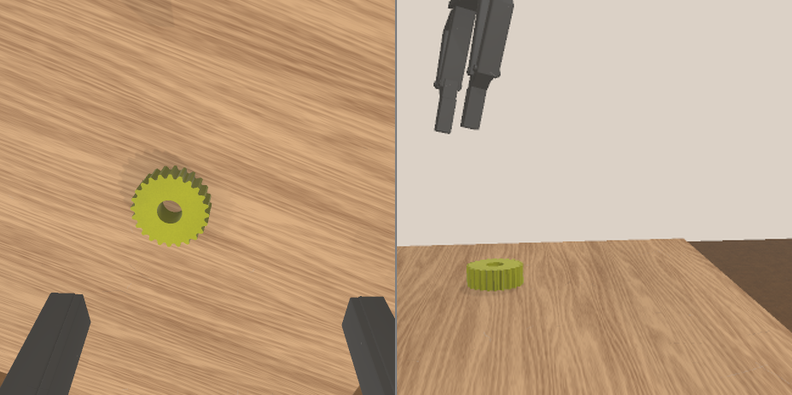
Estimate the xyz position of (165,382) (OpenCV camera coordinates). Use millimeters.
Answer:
(-22, 129, 274)

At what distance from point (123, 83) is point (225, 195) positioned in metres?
0.079

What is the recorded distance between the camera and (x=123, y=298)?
0.250 meters

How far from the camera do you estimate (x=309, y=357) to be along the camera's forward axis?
25.0 cm

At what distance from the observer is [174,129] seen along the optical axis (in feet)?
0.670

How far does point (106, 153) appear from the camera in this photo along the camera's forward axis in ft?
0.703

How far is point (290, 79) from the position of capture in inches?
7.38

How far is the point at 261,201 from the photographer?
21.4cm

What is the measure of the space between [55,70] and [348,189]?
0.164 m

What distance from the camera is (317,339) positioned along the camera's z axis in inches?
9.61

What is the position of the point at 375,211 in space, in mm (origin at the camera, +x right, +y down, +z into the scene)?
(96, 8, 208)

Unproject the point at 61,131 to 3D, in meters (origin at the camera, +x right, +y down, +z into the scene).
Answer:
(-0.073, -0.036, 0.212)

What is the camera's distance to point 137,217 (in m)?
0.210

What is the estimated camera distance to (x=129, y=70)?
19.6 cm
